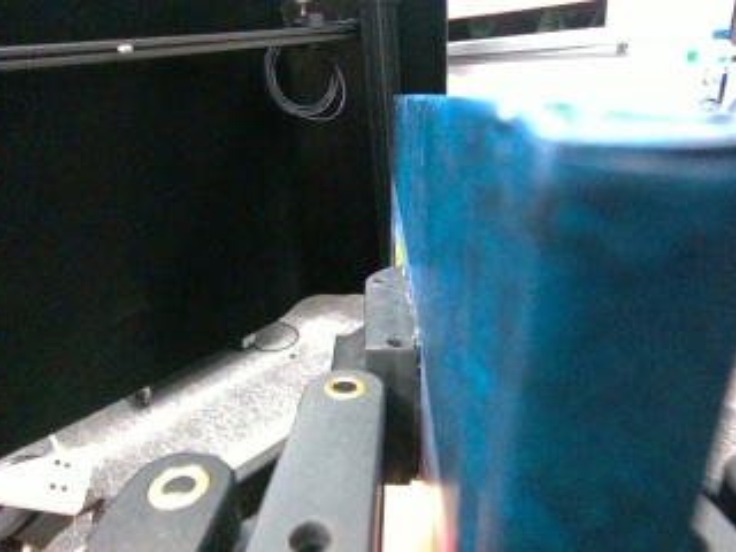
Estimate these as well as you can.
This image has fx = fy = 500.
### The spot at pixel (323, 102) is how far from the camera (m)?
1.543 meters

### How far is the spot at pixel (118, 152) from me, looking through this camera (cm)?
123.3 centimeters

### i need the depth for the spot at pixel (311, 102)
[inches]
61.6 inches

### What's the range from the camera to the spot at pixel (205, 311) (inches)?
62.1 inches

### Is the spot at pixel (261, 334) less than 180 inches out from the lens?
Yes

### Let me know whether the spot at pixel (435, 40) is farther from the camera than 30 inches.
Yes

